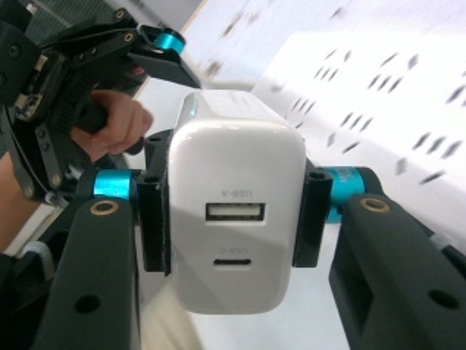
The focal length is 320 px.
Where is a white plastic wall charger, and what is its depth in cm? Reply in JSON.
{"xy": [237, 152], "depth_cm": 7.8}
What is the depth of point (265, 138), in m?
0.077
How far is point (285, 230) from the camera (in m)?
0.085
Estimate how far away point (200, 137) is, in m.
0.077
